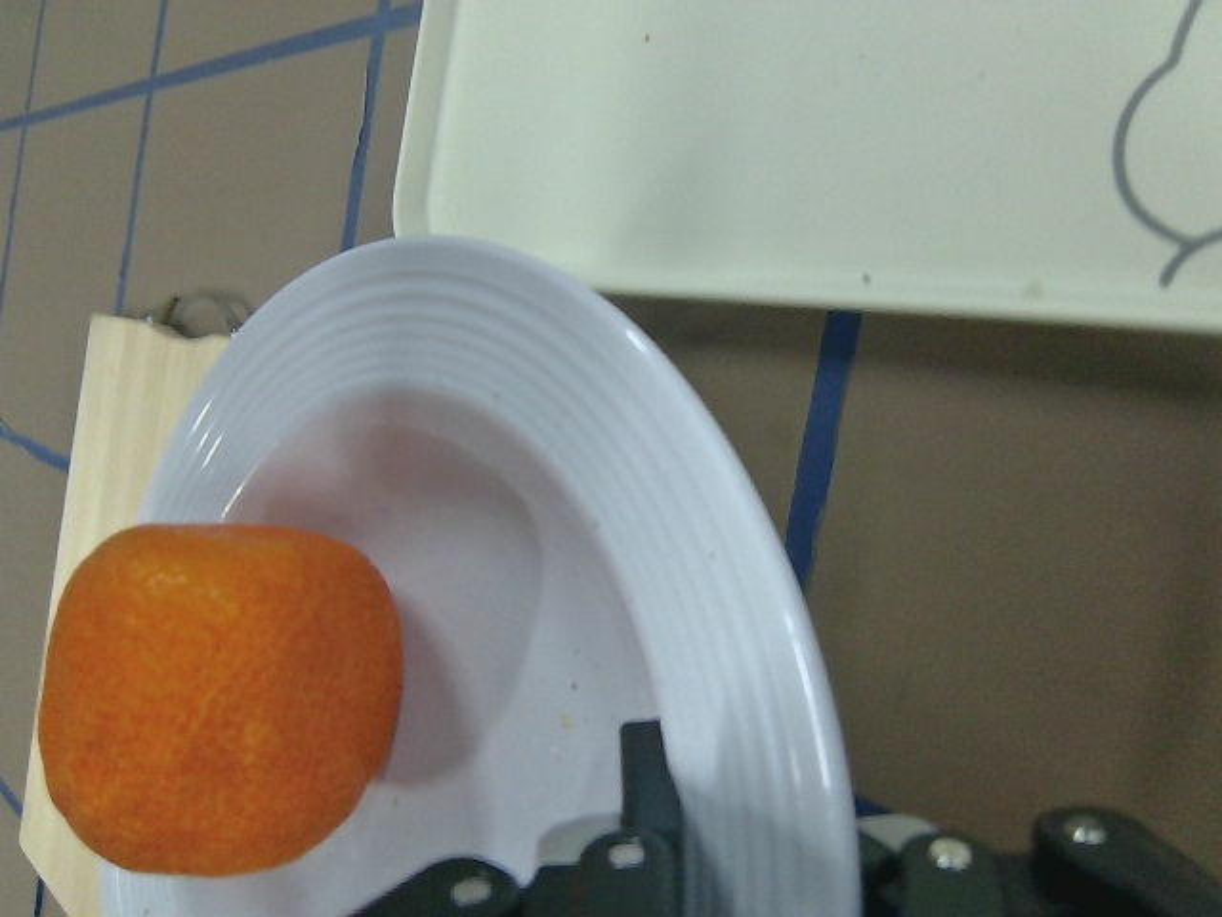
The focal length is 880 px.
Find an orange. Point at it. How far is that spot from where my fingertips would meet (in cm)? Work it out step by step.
Where the fingertips would meet: at (682, 784), depth: about 16.0 cm
Orange: at (222, 686), depth: about 16.3 cm
Forward = object depth - fingertip depth = 16.3 - 16.0 = 0.3 cm
Right of the fingertips: about -8.5 cm
Down from the fingertips: about -1.7 cm
Straight-line distance = sqrt(forward^2 + right^2 + down^2) = sqrt(0.3^2 + (-8.5)^2 + (-1.7)^2) = 8.7 cm
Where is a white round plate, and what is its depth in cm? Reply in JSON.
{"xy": [434, 402], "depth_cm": 16.4}
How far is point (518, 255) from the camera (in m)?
0.146
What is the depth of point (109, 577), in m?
0.168
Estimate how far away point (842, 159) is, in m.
0.232
